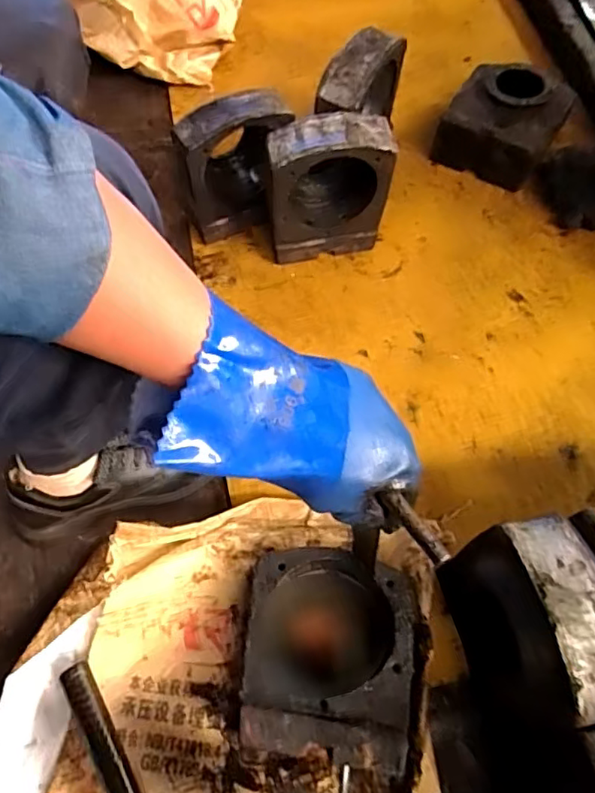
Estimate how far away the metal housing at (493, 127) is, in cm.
91.7
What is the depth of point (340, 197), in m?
0.766
